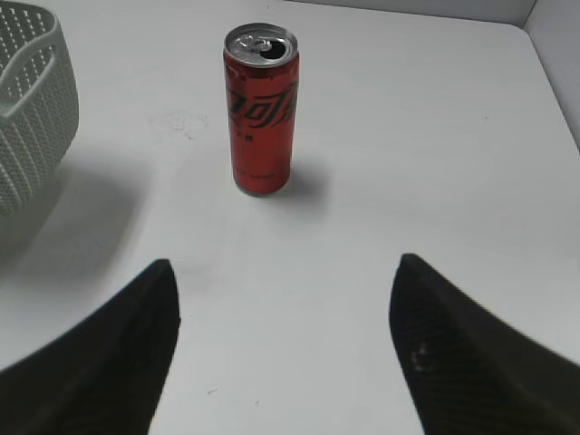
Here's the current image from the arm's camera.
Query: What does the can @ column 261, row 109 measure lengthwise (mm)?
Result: 145 mm
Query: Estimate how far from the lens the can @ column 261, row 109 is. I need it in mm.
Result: 326 mm
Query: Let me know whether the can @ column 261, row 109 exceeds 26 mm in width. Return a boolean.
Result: true
